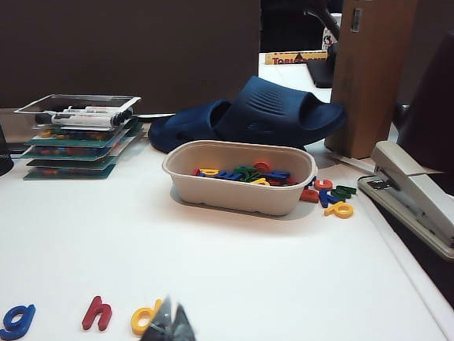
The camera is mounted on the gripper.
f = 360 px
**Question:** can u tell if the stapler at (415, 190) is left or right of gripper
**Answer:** Right, judging by the image.

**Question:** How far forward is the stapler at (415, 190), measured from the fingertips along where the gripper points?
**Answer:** Around 26.3cm forward.

